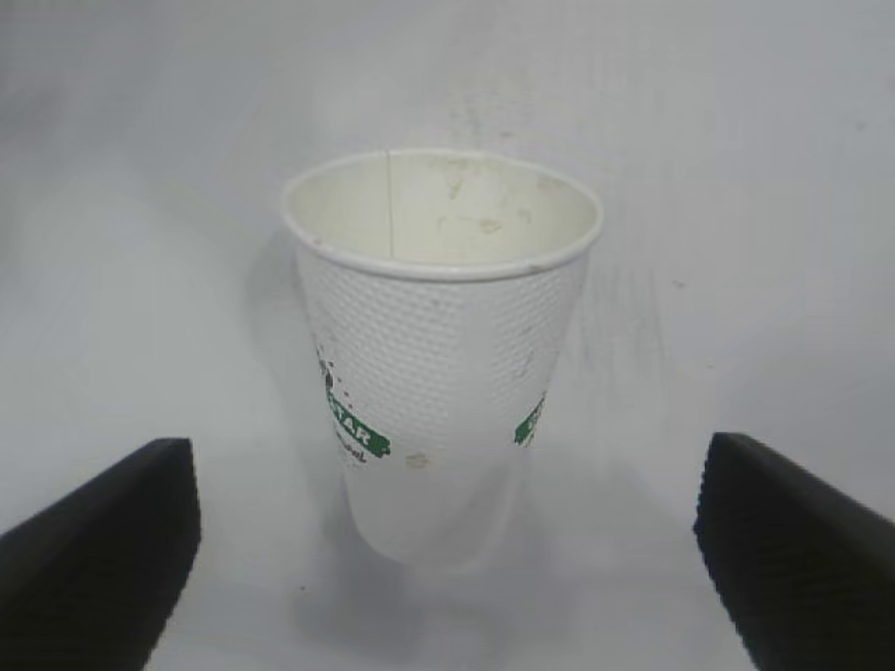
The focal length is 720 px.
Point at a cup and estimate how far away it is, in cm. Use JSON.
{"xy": [457, 364], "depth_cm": 17.9}
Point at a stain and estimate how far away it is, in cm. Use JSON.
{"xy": [417, 460], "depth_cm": 20.1}
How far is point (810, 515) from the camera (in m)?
0.093
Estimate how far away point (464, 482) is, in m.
0.209
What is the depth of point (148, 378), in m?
0.281
